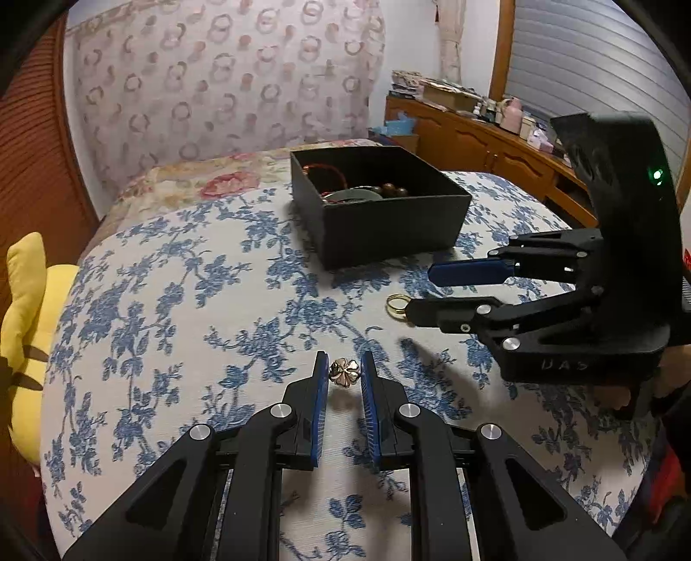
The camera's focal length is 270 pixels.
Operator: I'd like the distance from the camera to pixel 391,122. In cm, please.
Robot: 156.7 cm
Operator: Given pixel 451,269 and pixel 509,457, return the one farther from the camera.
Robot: pixel 451,269
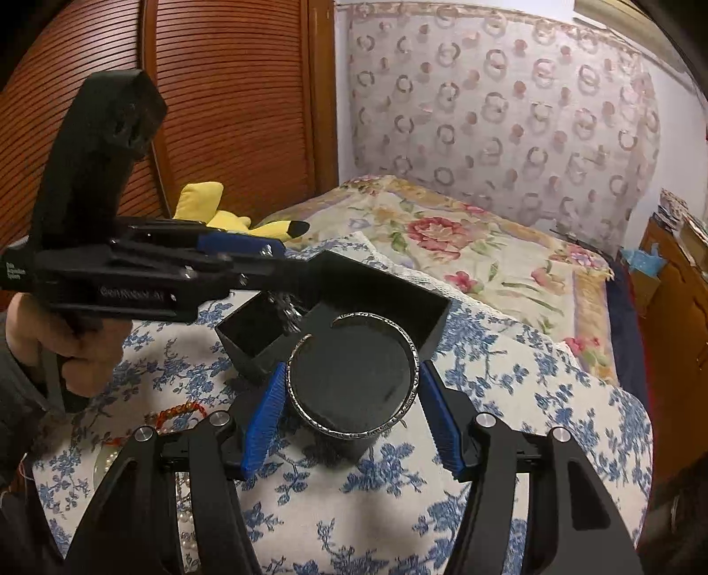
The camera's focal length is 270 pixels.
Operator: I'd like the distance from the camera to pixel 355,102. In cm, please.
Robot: 173.1 cm
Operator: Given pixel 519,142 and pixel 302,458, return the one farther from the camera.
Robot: pixel 519,142
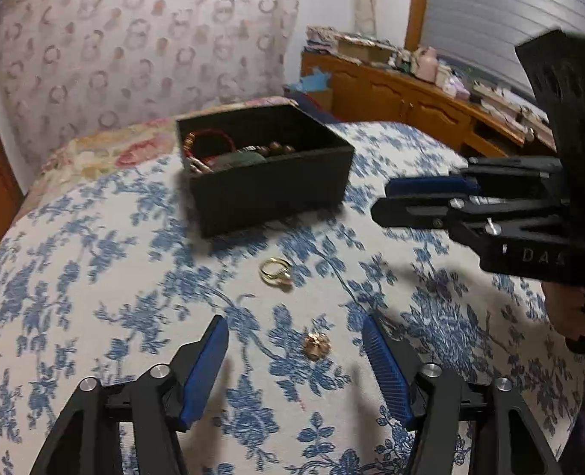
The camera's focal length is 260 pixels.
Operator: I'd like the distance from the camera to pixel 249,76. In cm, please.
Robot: 177.7 cm
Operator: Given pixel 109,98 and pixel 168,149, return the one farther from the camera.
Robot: pixel 109,98
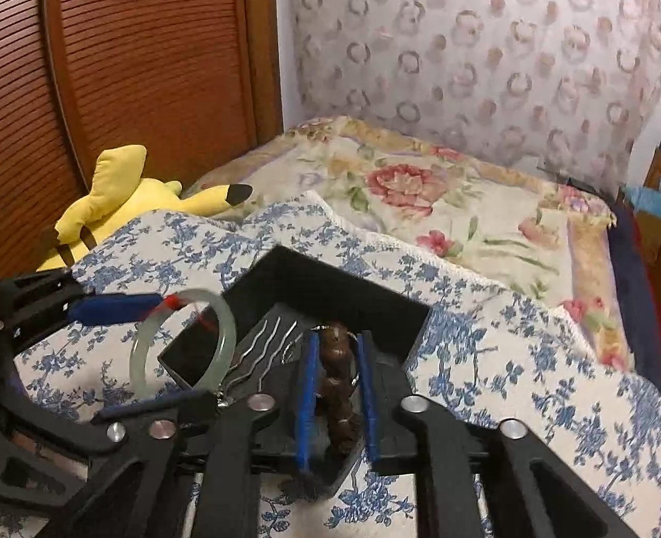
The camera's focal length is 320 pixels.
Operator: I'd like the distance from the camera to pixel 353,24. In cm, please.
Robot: 151.6 cm
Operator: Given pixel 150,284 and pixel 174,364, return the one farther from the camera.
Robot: pixel 150,284
